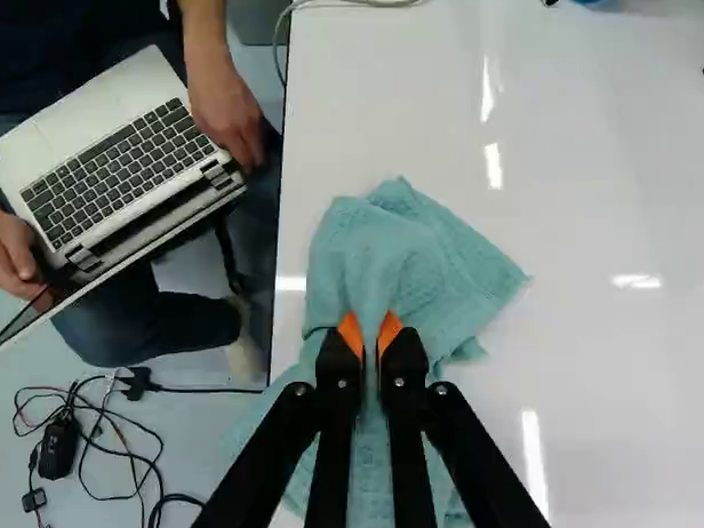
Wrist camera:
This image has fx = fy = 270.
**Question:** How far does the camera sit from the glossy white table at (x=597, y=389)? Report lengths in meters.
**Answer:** 0.188 m

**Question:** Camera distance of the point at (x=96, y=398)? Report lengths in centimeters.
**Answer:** 96.5 cm

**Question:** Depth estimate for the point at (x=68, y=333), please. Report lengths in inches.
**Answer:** 16.3 in

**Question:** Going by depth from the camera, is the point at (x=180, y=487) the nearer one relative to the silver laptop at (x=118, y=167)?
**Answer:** no

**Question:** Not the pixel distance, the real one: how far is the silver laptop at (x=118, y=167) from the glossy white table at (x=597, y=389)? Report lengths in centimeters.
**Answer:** 63.2 cm

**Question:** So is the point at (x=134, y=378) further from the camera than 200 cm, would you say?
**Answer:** no

